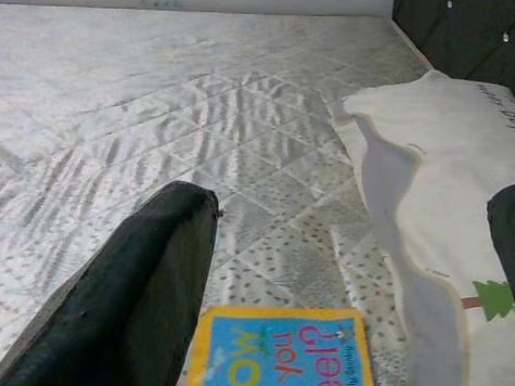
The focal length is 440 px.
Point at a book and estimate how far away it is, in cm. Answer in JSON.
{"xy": [272, 371], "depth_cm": 46.3}
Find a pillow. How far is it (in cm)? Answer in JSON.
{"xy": [436, 142], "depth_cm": 57.2}
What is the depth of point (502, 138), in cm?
55.1
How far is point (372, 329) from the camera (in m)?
0.53
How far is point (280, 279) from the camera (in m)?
0.57
